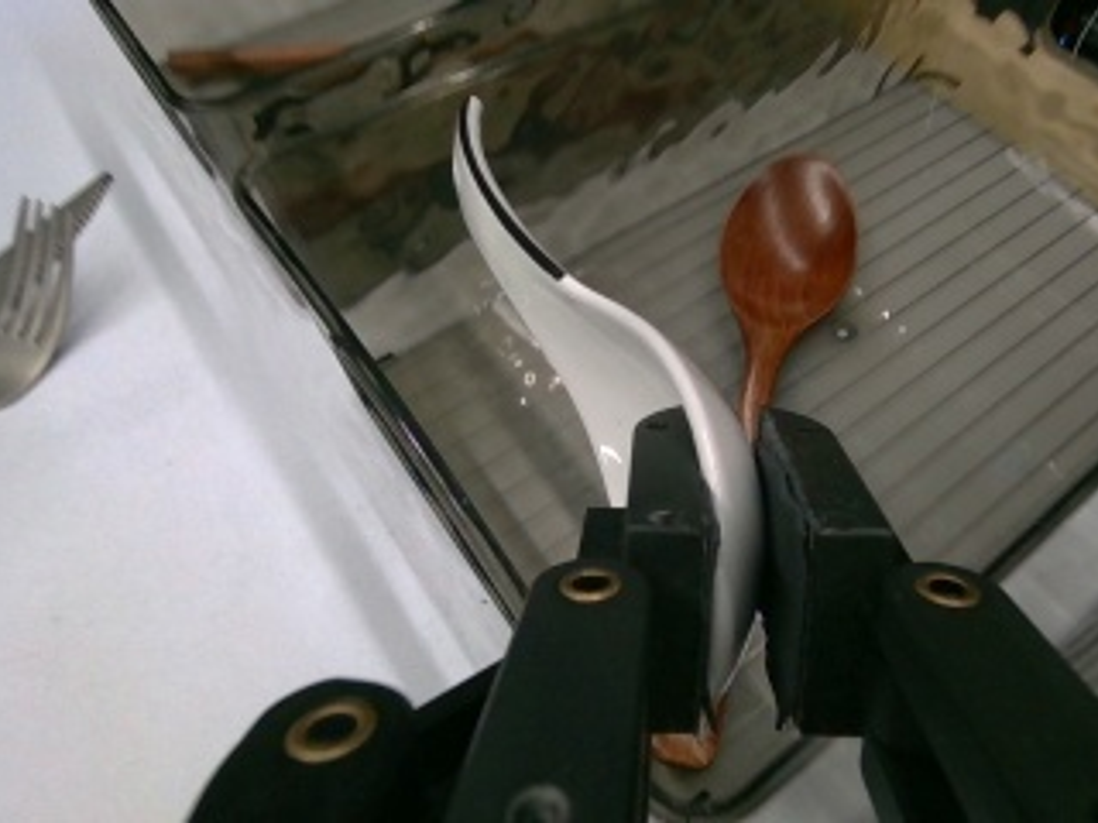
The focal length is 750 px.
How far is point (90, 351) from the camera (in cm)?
22.2
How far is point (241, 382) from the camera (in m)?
0.217
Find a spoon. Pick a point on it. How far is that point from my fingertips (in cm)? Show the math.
Where the fingertips would meet: pixel (710, 455), depth ≈ 11.2 cm
Spoon: pixel (790, 231), depth ≈ 21.8 cm
Ahead = object depth - fingertip depth = 21.8 - 11.2 = 10.6 cm
Right of the fingertips ≈ 3.2 cm
Down from the fingertips ≈ -5.9 cm
Straight-line distance = √(ahead² + right² + down²) = √(10.6² + 3.2² + (-5.9)²) = 12.5 cm
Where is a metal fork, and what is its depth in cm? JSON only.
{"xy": [1, 368], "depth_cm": 21.5}
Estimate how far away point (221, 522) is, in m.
0.195
